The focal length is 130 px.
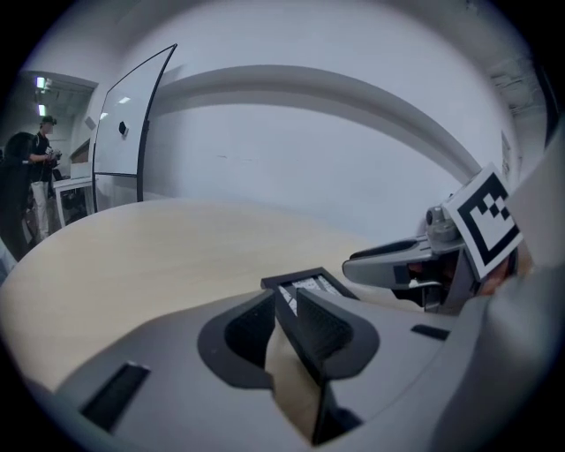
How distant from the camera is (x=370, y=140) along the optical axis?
0.62m

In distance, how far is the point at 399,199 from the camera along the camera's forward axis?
0.68 m

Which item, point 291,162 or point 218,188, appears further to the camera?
point 218,188

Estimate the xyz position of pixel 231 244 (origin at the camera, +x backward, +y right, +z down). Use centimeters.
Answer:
(-28.8, -11.6, 4.4)

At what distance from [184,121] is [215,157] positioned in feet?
1.46

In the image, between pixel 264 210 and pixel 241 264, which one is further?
pixel 264 210

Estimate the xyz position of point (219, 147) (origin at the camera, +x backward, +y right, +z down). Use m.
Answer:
(-0.748, -0.414, -0.508)

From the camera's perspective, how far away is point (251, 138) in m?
0.71

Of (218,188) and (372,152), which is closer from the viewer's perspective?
(372,152)

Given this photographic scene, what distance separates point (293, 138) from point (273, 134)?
0.399 ft

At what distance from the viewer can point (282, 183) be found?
2.513 ft

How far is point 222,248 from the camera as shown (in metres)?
0.26

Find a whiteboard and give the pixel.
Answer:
(129,123)

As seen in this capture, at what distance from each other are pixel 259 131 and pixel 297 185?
40.5 centimetres

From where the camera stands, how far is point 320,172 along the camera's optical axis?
71.8 centimetres

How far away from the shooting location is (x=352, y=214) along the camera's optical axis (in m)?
0.76

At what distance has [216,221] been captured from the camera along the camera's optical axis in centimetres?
40.4

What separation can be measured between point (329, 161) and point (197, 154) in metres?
0.88
